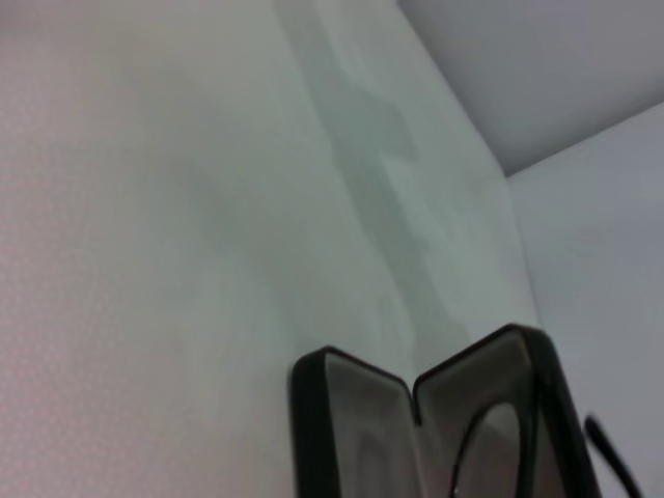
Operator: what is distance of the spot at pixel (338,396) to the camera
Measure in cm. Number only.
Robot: 22.2
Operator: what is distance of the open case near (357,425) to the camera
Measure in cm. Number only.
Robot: 22.6
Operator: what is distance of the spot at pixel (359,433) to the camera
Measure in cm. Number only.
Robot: 22.5
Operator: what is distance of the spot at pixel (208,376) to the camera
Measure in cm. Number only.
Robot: 18.8
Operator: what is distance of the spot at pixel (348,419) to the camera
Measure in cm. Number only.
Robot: 22.2
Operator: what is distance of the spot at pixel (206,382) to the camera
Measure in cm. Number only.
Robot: 18.7
